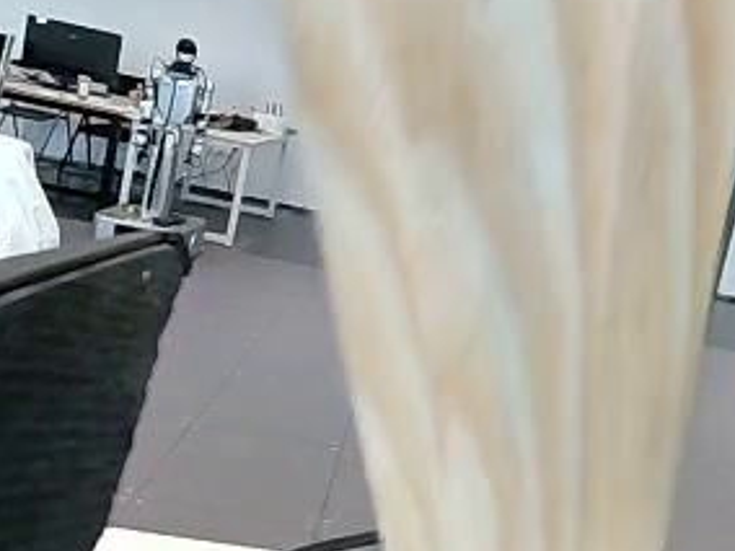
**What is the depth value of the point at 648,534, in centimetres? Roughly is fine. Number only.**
8

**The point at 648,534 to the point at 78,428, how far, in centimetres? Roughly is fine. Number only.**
6

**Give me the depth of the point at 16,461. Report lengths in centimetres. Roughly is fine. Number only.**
7

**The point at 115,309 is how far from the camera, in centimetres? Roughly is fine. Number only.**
9

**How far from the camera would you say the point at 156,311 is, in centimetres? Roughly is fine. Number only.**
10

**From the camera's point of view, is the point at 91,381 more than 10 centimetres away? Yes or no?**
No.

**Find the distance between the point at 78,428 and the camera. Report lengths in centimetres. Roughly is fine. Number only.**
8

